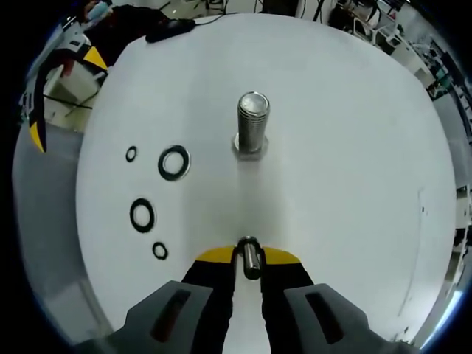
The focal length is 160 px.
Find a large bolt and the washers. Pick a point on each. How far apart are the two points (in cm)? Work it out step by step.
Large bolt: pixel (252, 124), depth ≈ 8.8 cm
Washers: pixel (173, 163), depth ≈ 14.1 cm
Gap across the image ≈ 7.4 cm
Depth gap = 14.1 - 8.8 = 5.3 cm
Total distance = √(gap across the image² + depth gap²) = √(7.4² + 5.3²) = 9.1 cm
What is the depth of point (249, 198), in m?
0.14
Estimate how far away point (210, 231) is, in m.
0.13
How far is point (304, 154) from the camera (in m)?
0.14
